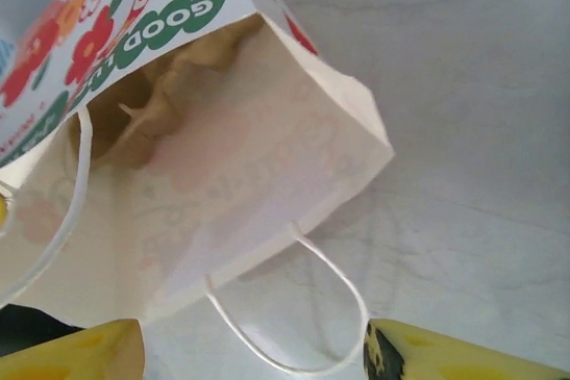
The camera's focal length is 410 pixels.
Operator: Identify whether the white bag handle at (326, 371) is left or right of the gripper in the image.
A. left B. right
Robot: B.
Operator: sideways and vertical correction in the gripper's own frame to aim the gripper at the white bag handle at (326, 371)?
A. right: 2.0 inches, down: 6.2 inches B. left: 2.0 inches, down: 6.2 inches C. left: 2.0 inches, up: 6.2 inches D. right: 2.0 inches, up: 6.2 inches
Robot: A.
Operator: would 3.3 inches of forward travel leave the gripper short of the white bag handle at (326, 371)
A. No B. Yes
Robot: B.
